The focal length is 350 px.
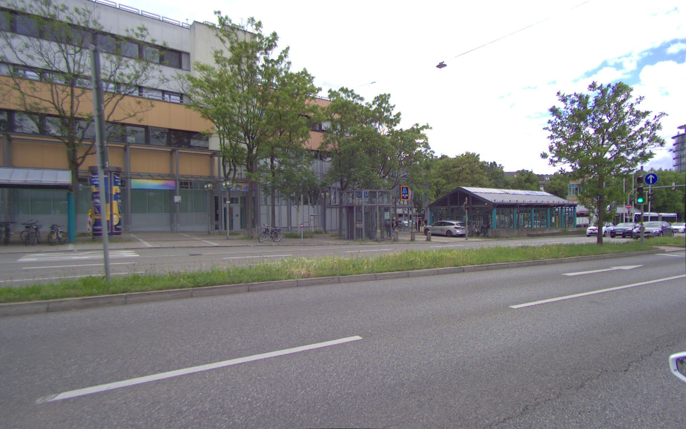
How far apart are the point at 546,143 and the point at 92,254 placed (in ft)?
70.0

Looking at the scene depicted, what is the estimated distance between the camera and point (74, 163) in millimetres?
22354

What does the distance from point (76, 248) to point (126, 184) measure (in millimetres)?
11071

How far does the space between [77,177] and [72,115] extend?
14.7ft

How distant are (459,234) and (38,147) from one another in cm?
3340

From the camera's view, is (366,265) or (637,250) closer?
(366,265)

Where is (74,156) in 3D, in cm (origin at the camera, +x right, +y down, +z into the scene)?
(-1737, -375, 2253)

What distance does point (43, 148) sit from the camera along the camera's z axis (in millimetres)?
25281

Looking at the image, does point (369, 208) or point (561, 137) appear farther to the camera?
point (369, 208)

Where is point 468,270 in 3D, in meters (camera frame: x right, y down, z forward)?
(3.31, 1.38, 9.43)

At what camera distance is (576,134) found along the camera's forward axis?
15.4 m

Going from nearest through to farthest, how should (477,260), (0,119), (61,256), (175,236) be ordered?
(477,260)
(61,256)
(175,236)
(0,119)

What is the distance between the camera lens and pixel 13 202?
961 inches

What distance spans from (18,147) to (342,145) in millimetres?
22664

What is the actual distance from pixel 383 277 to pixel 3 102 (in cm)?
3036

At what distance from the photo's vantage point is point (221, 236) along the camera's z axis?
79.6 feet

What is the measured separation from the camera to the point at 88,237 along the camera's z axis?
804 inches

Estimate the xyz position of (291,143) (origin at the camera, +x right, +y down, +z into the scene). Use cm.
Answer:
(-392, -510, 2554)

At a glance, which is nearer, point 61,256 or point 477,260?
point 477,260

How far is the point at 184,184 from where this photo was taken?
29681 mm

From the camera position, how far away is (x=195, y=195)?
31708 mm

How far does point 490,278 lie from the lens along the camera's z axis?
8.25 m

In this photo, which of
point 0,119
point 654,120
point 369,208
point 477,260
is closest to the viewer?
point 477,260
